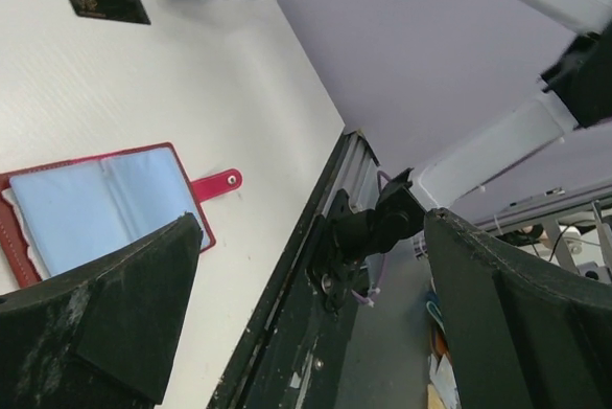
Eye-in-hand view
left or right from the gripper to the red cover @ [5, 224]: left
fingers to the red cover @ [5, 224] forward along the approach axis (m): 0.046
